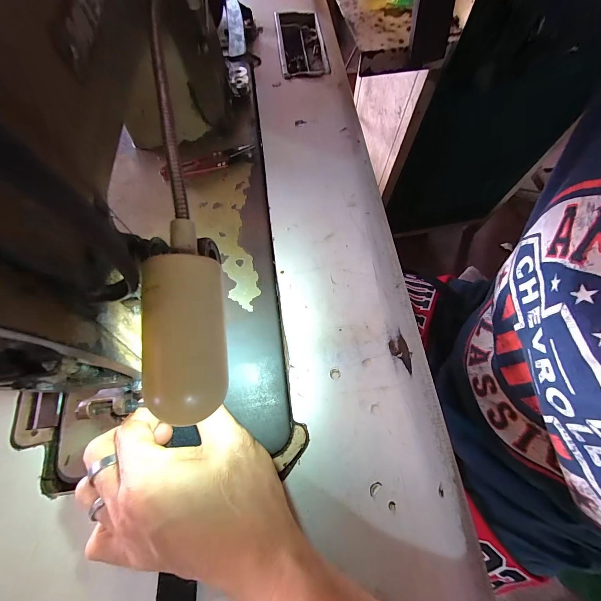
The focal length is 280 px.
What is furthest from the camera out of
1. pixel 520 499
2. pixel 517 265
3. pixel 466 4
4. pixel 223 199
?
pixel 466 4

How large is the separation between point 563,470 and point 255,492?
0.813 feet

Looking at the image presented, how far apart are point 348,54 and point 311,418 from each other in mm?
835

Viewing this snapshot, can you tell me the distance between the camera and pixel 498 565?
0.345 metres

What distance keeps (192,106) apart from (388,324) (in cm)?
28.7

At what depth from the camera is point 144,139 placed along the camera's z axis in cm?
31.3

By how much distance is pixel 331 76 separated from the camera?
36.2cm

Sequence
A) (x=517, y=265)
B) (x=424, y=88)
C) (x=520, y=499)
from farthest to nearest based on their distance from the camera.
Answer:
(x=424, y=88)
(x=520, y=499)
(x=517, y=265)

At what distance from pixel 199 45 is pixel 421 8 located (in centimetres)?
35.3

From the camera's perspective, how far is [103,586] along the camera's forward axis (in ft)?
0.581

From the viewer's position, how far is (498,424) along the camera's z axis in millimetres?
296

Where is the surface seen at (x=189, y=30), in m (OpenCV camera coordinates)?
(-0.088, -0.214, 0.224)

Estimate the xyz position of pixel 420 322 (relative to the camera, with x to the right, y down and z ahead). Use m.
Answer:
(0.179, 0.033, 0.421)

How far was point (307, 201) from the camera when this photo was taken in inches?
11.59

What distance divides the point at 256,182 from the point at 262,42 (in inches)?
9.30

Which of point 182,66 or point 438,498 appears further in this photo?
point 182,66

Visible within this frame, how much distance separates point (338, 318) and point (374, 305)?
0.035 m

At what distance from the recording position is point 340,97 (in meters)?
0.354

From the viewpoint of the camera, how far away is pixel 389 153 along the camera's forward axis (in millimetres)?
709

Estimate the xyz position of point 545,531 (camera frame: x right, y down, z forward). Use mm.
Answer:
(286, 270, 331)

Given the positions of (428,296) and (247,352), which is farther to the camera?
(428,296)

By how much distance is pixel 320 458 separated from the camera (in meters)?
0.207

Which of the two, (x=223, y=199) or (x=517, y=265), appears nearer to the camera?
(x=517, y=265)
